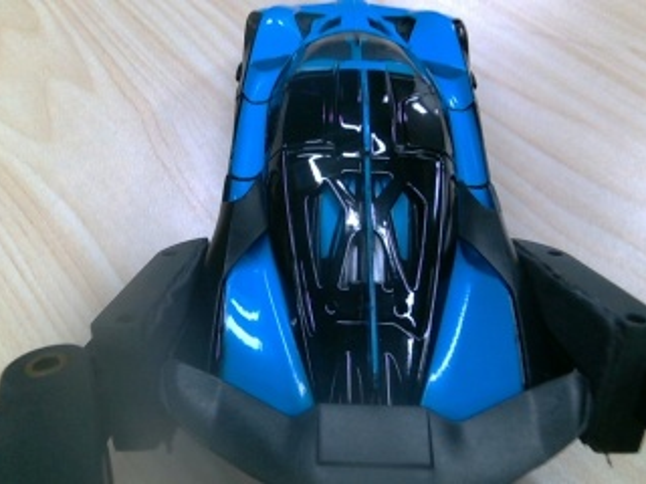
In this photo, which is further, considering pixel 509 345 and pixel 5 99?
pixel 5 99

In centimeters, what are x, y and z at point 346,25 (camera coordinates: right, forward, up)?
(0.6, 11.2, 5.6)

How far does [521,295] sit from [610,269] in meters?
0.06

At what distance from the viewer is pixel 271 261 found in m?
0.08

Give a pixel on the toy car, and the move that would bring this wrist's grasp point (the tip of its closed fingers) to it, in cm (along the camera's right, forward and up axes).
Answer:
(362, 210), offset (0.0, -3.0, 1.2)

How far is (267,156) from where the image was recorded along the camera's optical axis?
9.0 centimetres

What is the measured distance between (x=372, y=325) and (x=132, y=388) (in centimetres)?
3.9

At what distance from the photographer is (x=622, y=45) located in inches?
6.67

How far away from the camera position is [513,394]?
0.07 meters

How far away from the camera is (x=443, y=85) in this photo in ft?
0.33

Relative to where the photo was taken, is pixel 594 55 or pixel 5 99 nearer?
pixel 5 99

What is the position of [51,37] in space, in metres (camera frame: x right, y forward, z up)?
(-0.101, 0.160, 0.076)

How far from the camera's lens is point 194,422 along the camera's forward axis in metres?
0.06

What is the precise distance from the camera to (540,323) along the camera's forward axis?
0.08m

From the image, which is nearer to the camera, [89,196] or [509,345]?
[509,345]

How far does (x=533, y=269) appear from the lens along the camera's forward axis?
8.5 cm

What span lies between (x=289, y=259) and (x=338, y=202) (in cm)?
1.4

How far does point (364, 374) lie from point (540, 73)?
0.14 m
